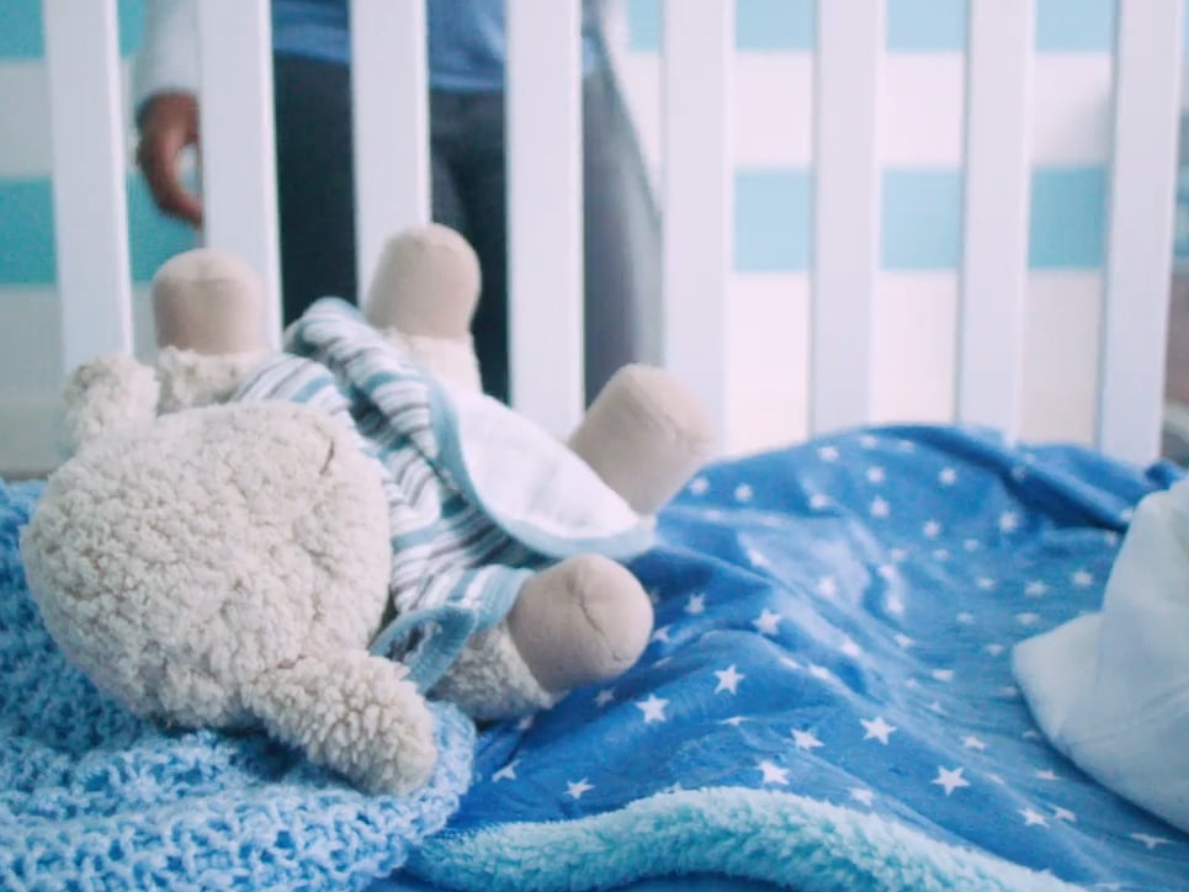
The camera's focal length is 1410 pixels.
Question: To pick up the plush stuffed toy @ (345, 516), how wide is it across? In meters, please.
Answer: 0.221 meters

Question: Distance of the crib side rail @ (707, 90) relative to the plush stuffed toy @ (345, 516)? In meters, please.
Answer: 0.469 meters

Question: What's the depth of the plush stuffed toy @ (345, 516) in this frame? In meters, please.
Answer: 0.562 meters

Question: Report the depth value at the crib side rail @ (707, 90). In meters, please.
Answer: 0.919 meters

